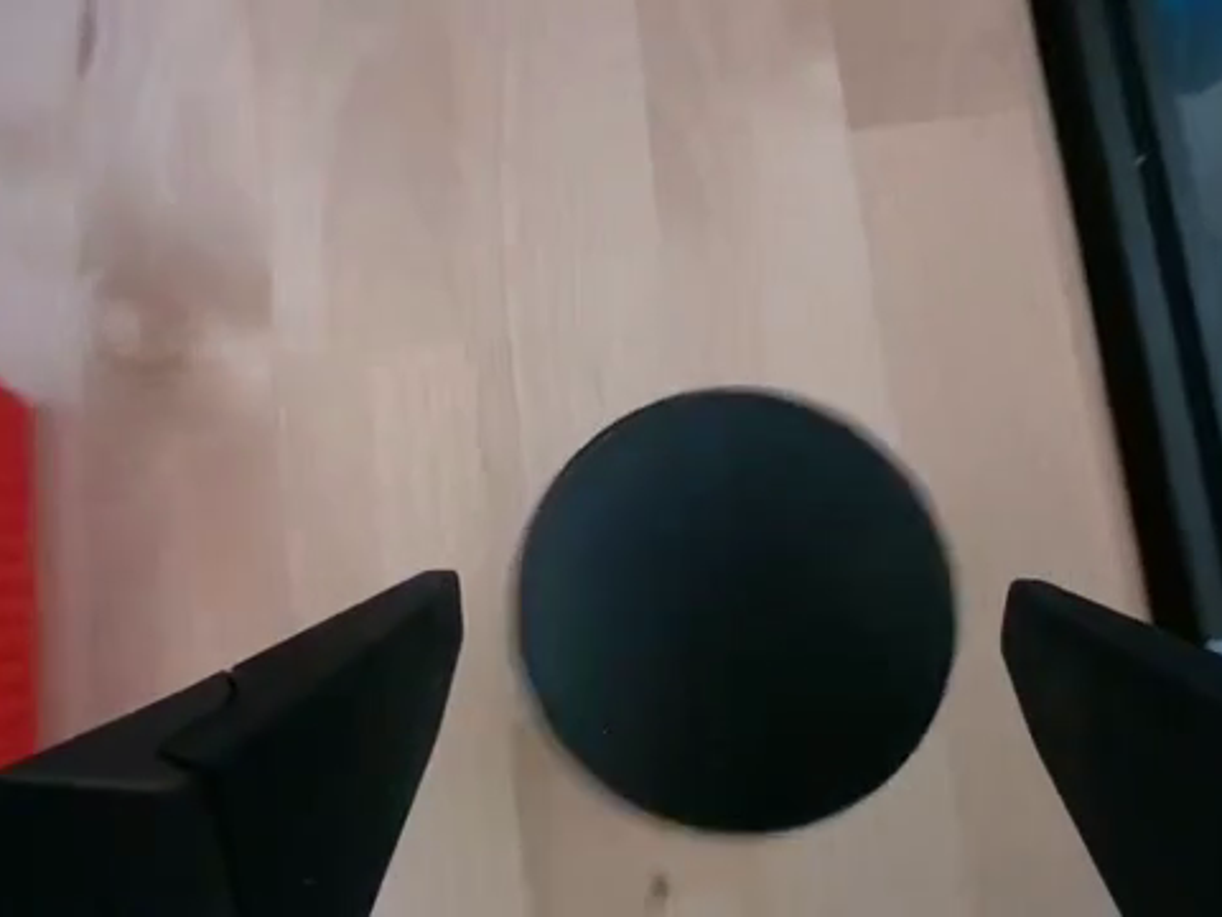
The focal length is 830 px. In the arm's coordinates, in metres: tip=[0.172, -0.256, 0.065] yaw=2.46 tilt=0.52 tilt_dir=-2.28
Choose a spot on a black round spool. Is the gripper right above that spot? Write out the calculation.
Black round spool: at (737, 607)
Going straight down, the gripper lands at: (727, 611)
Error right in the image ~ -0.001 m
Error up in the image ~ 0.000 m
Image right, in the arm's axes = (cos(yaw), sin(yaw)) = (cos(2.46), sin(2.46)) = (-0.777, 0.630)
Image up, in the arm's axes = (-sin(yaw), cos(yaw)) = (-0.630, -0.777)
Move = error right * image right + error up * image up = -0.001 * (-0.777, 0.630) + 0.000 * (-0.630, -0.777) = (0.001, -0.001) m
New position = tip + move = (0.172, -0.256) + (0.001, -0.001) = (0.173, -0.257) m
Length of the move = sqrt(0.001**2 + (-0.001)**2) = 0.001 m
Lined up (within 0.02 m)? 0.001 < 0.02, so yes
